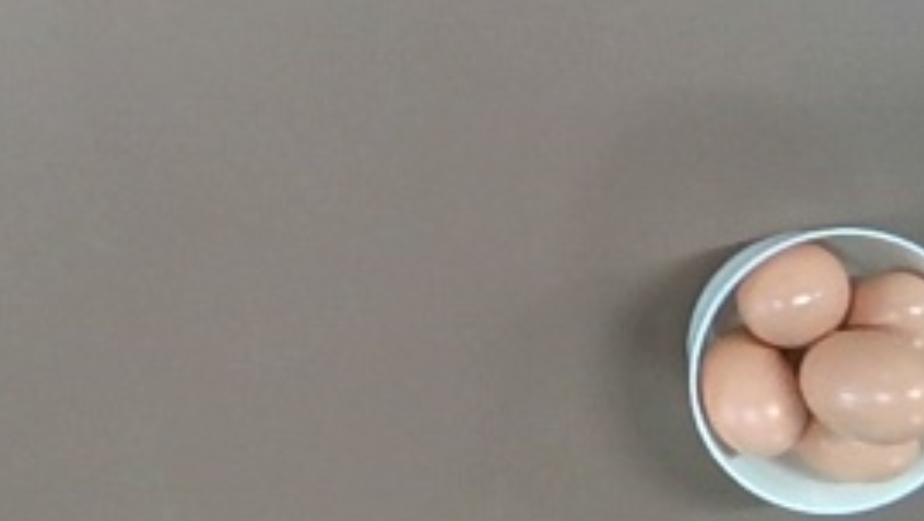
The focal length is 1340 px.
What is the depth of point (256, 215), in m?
0.566
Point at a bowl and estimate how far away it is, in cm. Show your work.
Location: (870, 250)
Endpoints: (837, 229), (837, 512)
Apparent span = 512 - 229 = 283 px
Physical span ≈ 11.3 cm
Depth = focal length · physical span / apparent span = 1340 · 11.3 / 283 = 53.5 cm
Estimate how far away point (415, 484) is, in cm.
58.2
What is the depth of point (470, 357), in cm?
57.3
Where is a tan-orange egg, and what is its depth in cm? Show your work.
Location: (791, 301)
Endpoints: (747, 323), (843, 269)
Apparent span = √((843 - 747)² + (323 - 269)²) = 110 px
Physical span ≈ 4.5 cm
Depth = focal length · physical span / apparent span = 1340 · 4.5 / 110 = 54.8 cm
